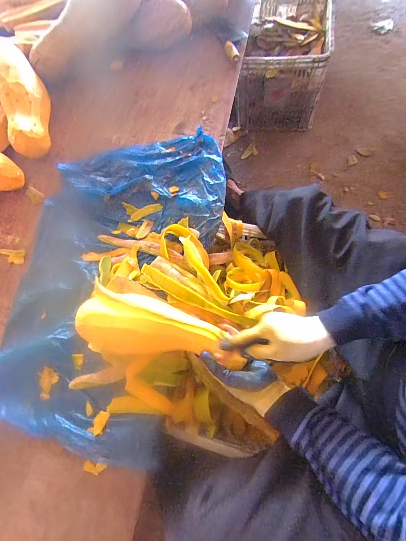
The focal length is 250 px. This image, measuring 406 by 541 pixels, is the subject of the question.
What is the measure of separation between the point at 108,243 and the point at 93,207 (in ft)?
0.34

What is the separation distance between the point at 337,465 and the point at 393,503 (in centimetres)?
6.4

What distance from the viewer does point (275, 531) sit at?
30.5 centimetres

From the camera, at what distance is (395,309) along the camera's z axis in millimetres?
324

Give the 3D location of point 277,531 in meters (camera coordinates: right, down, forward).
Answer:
(0.091, 0.319, 0.305)

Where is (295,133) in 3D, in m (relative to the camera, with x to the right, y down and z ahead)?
(0.432, -0.634, 1.139)

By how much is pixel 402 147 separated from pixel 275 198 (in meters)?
0.81

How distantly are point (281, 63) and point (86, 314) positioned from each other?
40.44 inches

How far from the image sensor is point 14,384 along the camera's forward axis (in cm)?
51.0

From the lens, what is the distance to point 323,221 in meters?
0.51

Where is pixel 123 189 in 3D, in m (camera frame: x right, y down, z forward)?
(-0.199, -0.205, 0.646)

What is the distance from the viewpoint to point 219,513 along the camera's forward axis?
12.69 inches

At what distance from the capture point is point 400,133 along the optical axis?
102.8 centimetres

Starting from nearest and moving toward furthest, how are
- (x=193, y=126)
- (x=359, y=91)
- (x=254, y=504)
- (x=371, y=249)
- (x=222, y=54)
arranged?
(x=254, y=504) < (x=371, y=249) < (x=193, y=126) < (x=222, y=54) < (x=359, y=91)

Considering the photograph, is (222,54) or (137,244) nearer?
(137,244)

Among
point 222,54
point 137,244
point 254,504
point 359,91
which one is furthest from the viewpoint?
point 359,91

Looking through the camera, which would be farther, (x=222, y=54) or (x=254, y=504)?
(x=222, y=54)

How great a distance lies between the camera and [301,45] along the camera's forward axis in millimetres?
949

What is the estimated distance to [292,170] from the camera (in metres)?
1.05

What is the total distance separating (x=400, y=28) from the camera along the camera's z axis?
1.28m

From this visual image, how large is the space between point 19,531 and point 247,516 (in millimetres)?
398

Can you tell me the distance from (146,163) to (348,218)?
0.50 meters
